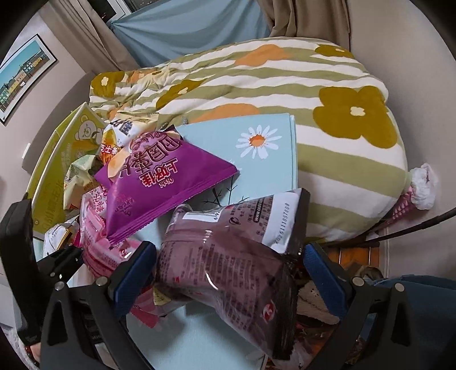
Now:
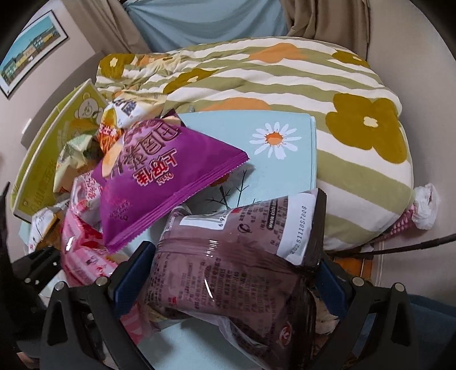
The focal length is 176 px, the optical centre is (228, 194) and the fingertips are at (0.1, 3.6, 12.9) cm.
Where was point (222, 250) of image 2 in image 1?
[215, 238]
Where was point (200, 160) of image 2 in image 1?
[196, 169]
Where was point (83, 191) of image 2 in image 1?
[92, 206]
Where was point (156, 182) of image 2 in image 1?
[158, 185]
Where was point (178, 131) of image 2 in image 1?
[179, 143]
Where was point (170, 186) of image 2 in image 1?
[170, 190]
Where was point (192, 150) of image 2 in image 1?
[191, 160]
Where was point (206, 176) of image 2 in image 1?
[201, 183]
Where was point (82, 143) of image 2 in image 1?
[86, 162]
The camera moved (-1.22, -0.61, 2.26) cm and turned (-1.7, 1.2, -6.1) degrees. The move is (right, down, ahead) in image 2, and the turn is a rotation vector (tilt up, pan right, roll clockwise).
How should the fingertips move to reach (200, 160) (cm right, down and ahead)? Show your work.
In image 1: (196, 169)
Lens distortion: small
Without the rotation = (196, 169) rotated by (1.7, -1.2, 6.1) degrees = (195, 160)
Shift in x = 195 - 200 = -5 px, too small to triangulate
Depth by eye ~ 13.2 cm
Right of the camera = (x - centre x) * depth / focal length = (200 - 228) * 13.2 / 176 = -2.1 cm
Down from the camera = (y - centre y) * depth / focal length = (160 - 194) * 13.2 / 176 = -2.5 cm
Offset = (right, down, depth) - fingertips = (-2.1, -2.5, 13.2) - (0.1, 3.6, 12.9) = (-2.2, -6.1, 0.3) cm
Is that point where the fingertips would close? no
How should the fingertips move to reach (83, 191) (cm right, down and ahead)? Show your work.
In image 1: (92, 206)
Lens distortion: too large to triangulate
Depth by eye ~ 17.6 cm
Right of the camera ~ -19.4 cm
Down from the camera ~ -0.3 cm
Offset = (right, down, depth) - fingertips = (-19.4, -0.3, 17.6) - (0.1, 3.6, 12.9) = (-19.5, -3.9, 4.7) cm
Is that point where the fingertips would close? no
